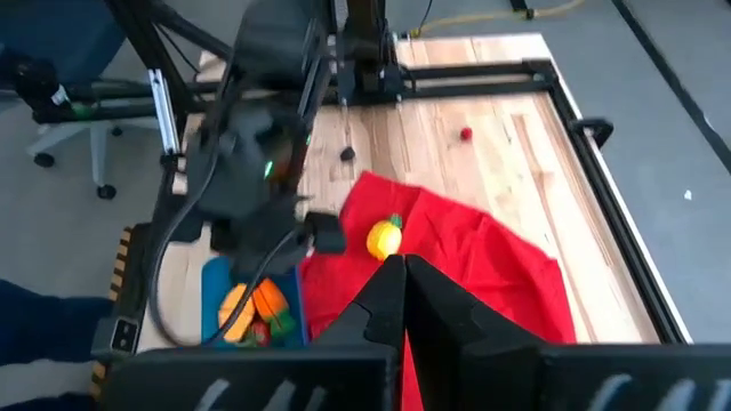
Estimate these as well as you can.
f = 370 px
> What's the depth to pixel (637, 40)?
2.241 meters
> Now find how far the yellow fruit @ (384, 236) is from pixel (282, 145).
0.275 meters
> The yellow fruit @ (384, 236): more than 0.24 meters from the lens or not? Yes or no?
yes
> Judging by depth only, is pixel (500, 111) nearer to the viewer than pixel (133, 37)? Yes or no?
no
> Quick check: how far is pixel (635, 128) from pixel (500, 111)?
1.589 meters
